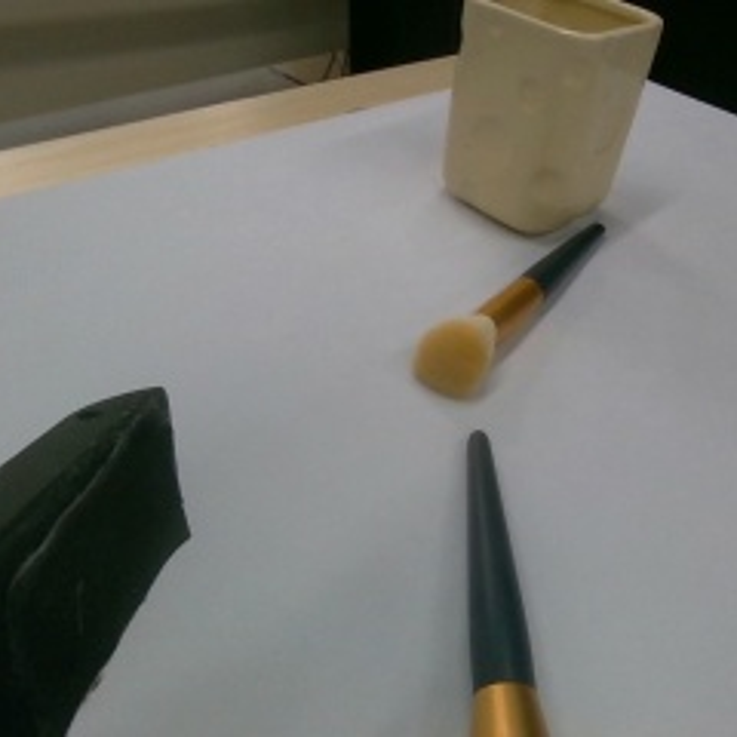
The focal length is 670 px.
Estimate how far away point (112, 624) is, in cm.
7.5
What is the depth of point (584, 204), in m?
0.38
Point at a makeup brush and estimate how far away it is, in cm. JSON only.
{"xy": [459, 345], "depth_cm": 26.4}
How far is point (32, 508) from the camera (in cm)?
6.4
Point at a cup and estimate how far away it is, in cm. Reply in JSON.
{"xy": [554, 53], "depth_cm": 30.5}
